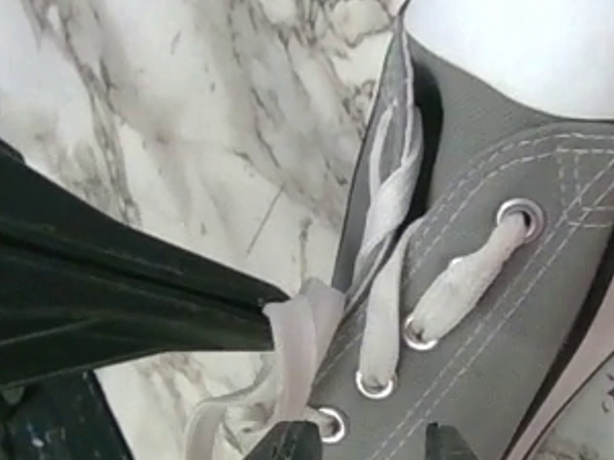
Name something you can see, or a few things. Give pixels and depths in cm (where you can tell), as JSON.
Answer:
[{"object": "shoe", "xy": [535, 199], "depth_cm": 17.4}, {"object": "lace", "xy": [301, 336]}]

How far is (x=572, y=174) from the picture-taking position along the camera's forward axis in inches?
6.72

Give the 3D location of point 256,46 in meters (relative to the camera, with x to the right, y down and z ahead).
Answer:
(-0.016, -0.061, 0.309)

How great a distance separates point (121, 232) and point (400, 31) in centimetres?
7.8

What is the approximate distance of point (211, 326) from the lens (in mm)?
192

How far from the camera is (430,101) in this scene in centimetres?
19.2

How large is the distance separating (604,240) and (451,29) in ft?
0.18

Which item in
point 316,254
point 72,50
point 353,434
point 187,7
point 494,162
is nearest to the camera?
point 494,162

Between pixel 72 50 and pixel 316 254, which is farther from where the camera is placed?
pixel 72 50

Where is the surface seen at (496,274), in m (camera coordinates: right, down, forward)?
(0.038, 0.009, 0.177)

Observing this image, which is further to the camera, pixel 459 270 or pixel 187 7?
pixel 187 7

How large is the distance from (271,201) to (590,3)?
6.22 inches

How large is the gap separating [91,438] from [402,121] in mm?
273

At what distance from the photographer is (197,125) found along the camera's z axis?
33.7cm

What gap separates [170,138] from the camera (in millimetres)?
350

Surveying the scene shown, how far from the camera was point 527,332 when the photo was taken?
0.18 m

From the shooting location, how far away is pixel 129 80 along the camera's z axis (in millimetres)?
371

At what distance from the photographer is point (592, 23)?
0.540ft
